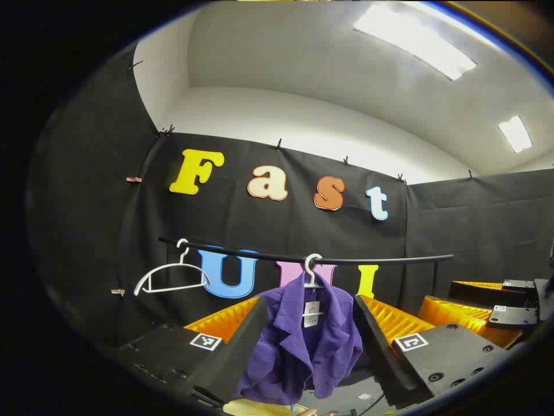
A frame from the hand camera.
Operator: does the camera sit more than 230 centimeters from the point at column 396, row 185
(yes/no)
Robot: no
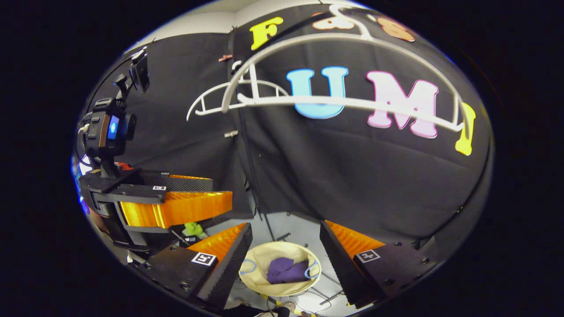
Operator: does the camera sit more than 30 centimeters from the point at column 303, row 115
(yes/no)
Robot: yes
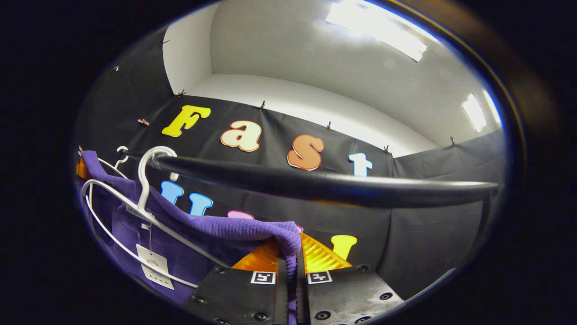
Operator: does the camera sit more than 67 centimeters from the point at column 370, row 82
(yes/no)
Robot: yes
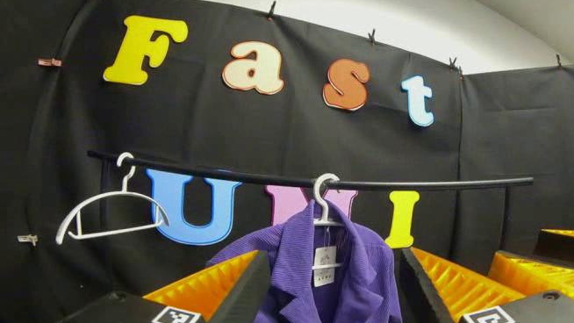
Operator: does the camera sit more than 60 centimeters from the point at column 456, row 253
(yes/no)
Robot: yes
